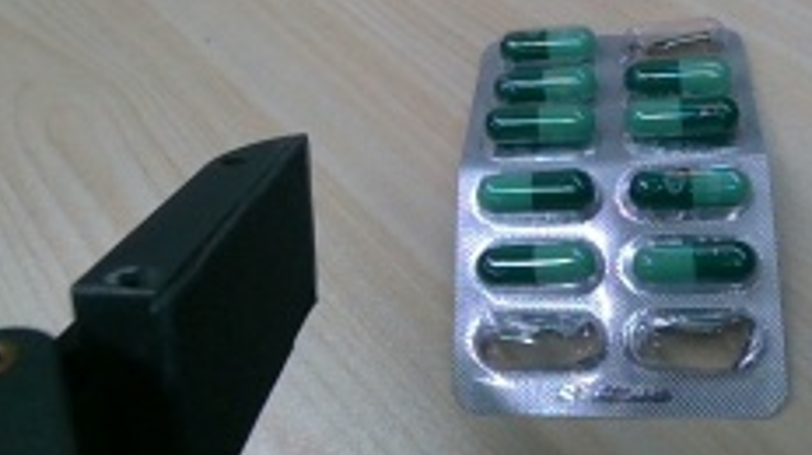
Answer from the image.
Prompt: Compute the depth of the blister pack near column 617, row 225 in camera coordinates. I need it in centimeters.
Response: 13.8 cm

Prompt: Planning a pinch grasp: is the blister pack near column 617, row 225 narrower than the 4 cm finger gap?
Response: No

